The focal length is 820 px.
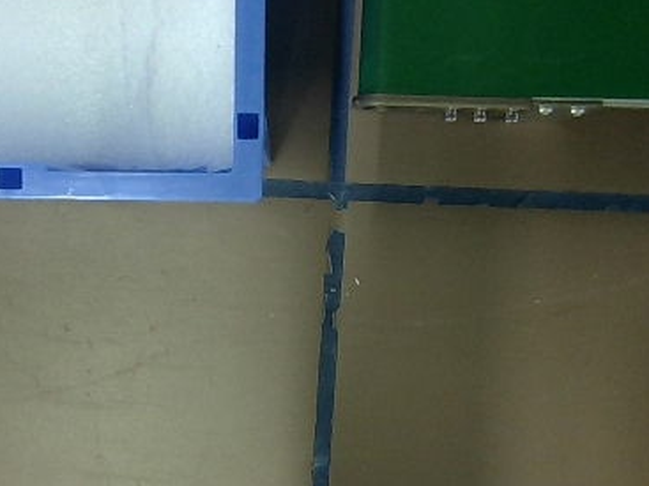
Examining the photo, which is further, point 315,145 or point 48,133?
point 315,145

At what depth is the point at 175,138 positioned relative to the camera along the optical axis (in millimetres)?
428

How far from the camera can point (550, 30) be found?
0.395 meters

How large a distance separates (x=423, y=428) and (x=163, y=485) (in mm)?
154

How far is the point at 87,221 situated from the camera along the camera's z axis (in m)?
0.457

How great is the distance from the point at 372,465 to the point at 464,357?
0.081m

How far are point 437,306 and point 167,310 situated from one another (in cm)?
15.3

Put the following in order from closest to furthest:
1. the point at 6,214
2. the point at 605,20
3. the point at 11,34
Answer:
1. the point at 605,20
2. the point at 11,34
3. the point at 6,214

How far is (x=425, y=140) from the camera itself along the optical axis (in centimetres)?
46.6

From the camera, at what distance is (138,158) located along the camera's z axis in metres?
0.428

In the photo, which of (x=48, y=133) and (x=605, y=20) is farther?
(x=48, y=133)

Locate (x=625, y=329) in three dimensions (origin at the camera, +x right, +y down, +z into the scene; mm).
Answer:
(168, 49, 475)

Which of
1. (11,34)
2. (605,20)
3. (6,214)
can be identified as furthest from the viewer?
(6,214)

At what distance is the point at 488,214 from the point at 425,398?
10.9 cm

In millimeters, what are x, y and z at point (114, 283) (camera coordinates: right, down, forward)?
(-120, 23, 459)

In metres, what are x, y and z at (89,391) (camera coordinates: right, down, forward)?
(-0.136, 0.086, 0.459)

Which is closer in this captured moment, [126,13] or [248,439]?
[126,13]

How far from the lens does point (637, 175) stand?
0.473 metres

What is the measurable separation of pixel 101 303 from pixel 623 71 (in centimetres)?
29.2

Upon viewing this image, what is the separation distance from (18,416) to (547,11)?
351mm

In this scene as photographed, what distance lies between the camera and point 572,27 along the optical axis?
395 mm

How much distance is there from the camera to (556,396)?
0.474 m

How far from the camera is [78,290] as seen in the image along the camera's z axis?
458 mm
